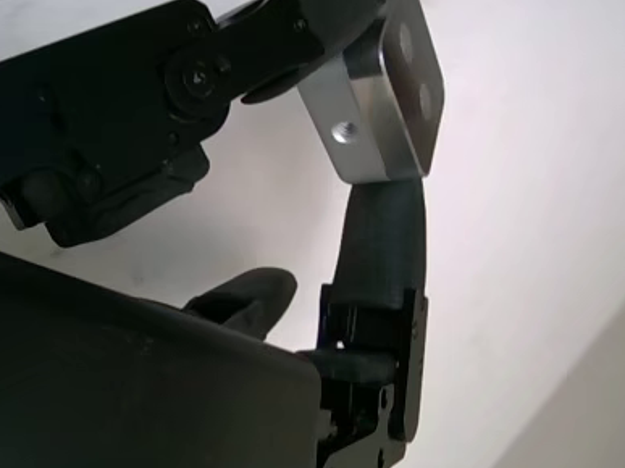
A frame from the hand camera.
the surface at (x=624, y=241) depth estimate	60.7cm.
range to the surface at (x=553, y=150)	42.0cm.
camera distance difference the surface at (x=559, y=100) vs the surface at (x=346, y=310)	25.5cm.
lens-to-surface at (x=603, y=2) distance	37.5cm.
